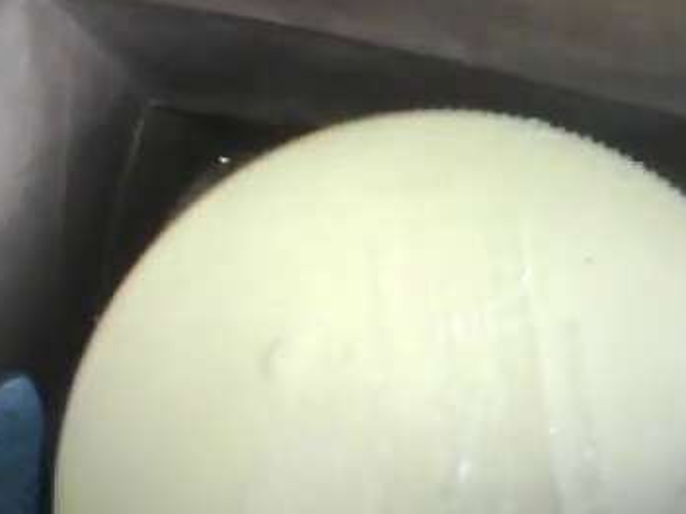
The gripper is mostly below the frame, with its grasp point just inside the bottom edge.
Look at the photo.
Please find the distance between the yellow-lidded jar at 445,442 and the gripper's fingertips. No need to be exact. Something like 2 inches.
